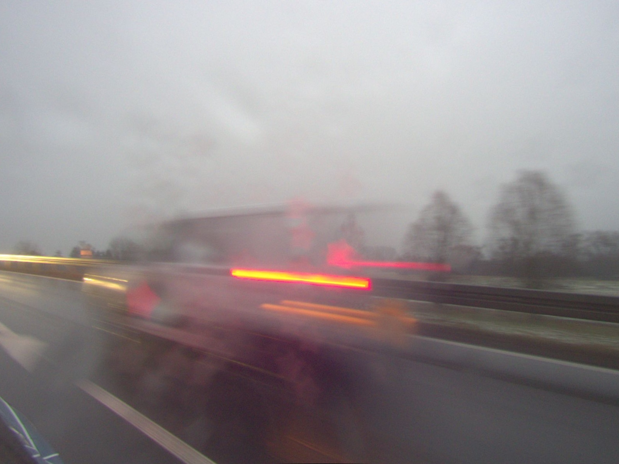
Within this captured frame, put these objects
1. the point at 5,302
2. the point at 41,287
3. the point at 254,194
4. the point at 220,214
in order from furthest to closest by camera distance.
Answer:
the point at 41,287
the point at 5,302
the point at 220,214
the point at 254,194

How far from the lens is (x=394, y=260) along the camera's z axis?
2.72 m

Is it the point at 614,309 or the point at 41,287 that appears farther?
the point at 41,287

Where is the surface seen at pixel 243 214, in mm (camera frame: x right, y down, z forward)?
(-659, -169, 3889)

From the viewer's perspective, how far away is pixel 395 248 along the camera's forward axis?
8.79 ft

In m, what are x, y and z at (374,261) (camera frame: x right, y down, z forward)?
(0.47, 0.21, 2.77)

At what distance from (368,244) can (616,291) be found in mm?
3414

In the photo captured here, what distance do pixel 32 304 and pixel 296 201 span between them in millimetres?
8694

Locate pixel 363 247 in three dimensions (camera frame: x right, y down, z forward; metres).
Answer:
(0.40, 0.11, 2.83)

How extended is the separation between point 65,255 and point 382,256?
49.8 feet

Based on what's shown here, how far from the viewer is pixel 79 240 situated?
14.6 meters

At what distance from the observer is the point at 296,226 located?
333 centimetres

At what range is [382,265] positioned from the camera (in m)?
2.71

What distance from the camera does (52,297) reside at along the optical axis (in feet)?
33.5

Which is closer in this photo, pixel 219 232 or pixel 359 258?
pixel 359 258

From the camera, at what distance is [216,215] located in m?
4.22

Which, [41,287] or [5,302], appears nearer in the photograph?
[5,302]

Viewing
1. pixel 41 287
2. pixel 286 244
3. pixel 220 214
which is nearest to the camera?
pixel 286 244

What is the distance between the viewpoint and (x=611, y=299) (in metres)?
4.25

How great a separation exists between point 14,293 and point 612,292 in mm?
13777

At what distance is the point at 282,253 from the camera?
3391 mm

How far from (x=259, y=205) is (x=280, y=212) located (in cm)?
32

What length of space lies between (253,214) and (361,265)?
1390 mm
